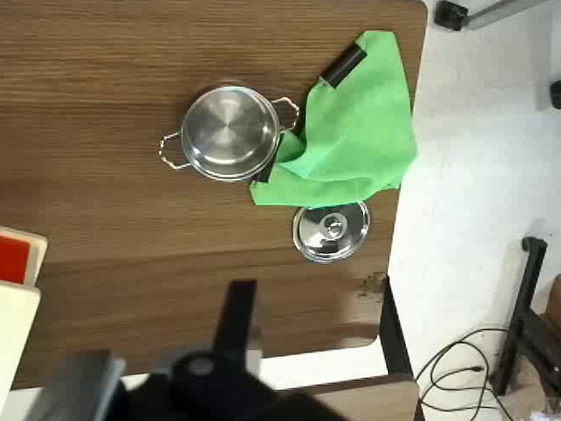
**Question:** how wide would u say the lid at pixel <328, 227> is
Round it.
**Answer:** 0.09m

**Question:** Give the depth of the green cloth relative to the camera. Round it.
**Answer:** 0.68m

**Question:** How far from the lid at pixel <328, 227> is the silver pot at pixel <229, 135>? Round it.
**Answer:** 0.17m

